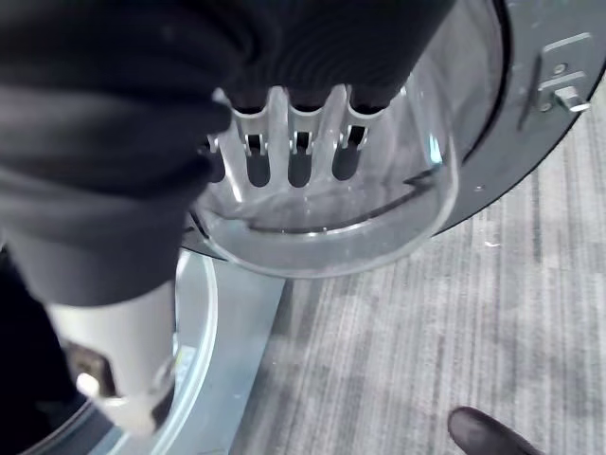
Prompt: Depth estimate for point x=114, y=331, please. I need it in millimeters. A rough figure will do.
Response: 66

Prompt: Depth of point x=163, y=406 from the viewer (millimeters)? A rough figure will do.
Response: 87

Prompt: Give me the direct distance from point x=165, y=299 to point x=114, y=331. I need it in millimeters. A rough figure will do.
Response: 12

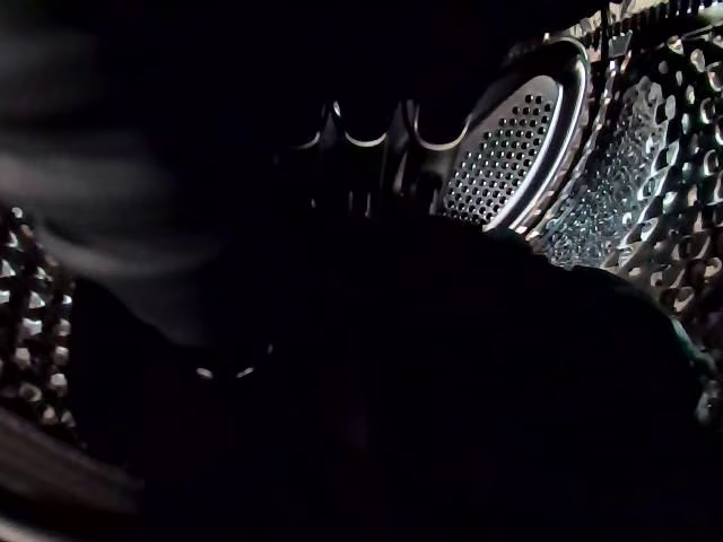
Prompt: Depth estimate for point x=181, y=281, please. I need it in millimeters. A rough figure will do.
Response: 88

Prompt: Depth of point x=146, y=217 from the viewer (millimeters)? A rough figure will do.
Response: 77

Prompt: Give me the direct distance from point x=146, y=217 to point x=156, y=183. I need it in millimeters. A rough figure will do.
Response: 9

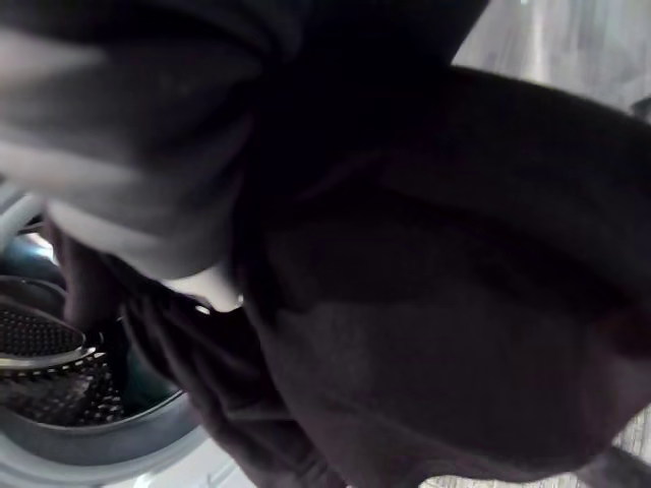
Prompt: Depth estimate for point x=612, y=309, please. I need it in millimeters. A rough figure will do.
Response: 85

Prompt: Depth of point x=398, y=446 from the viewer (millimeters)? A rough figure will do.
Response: 99

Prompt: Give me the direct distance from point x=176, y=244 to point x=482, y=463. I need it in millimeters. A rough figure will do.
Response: 106

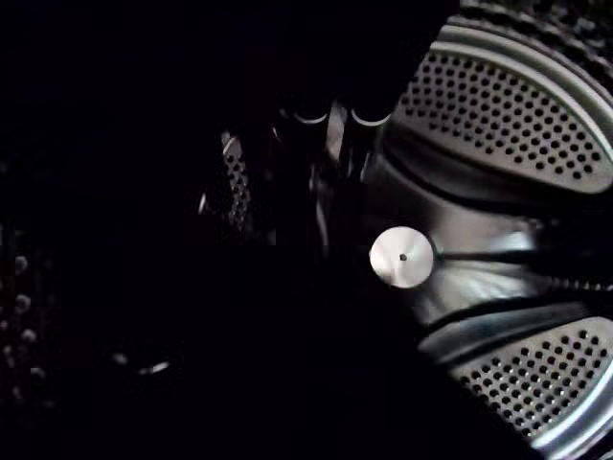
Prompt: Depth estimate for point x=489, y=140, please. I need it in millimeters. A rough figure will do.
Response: 351

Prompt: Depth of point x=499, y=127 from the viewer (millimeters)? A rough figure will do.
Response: 350

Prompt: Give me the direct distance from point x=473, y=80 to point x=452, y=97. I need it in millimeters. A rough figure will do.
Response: 29

